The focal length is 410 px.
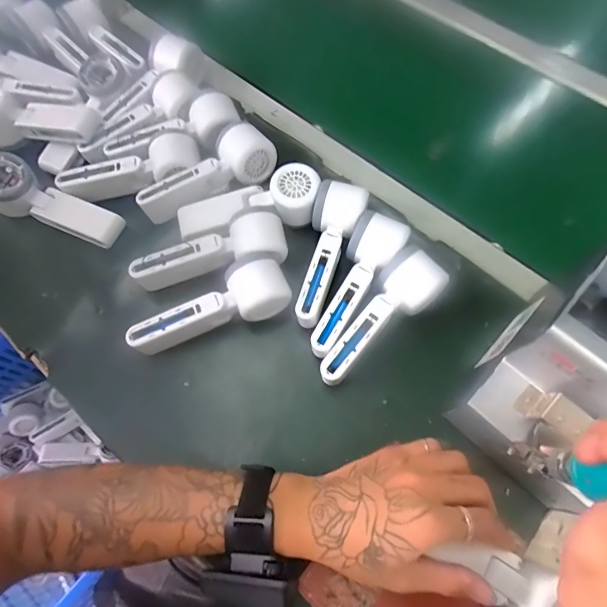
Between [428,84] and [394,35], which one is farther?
[428,84]

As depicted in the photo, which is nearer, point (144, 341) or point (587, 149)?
point (144, 341)

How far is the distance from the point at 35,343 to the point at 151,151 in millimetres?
248

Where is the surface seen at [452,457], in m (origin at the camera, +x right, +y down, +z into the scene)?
(0.118, 0.122, 0.322)

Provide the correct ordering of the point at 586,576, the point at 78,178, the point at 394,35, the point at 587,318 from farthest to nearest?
1. the point at 394,35
2. the point at 78,178
3. the point at 587,318
4. the point at 586,576

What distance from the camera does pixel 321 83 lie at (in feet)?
3.849

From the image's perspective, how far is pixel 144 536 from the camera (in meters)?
0.298

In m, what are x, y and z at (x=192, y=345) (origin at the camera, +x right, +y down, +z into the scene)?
(-0.120, 0.046, 0.441)

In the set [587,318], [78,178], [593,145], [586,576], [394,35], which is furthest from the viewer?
[593,145]

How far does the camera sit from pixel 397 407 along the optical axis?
1.343 feet

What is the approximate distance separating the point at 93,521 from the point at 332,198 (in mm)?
361

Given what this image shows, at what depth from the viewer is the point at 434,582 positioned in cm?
28.8

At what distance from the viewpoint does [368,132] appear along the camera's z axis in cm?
132.8

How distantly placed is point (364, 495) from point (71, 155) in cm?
49.6

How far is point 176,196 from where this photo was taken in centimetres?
46.5

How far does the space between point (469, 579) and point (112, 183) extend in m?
0.517

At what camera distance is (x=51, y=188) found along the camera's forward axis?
0.464m

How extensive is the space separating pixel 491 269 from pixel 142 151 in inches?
16.81

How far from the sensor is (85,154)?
1.605 feet

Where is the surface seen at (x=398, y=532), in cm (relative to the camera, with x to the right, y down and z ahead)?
(6.4, 15.4, 27.3)

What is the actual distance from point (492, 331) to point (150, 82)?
506mm

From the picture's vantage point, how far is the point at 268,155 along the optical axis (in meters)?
0.476

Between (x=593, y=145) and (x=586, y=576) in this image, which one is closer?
(x=586, y=576)
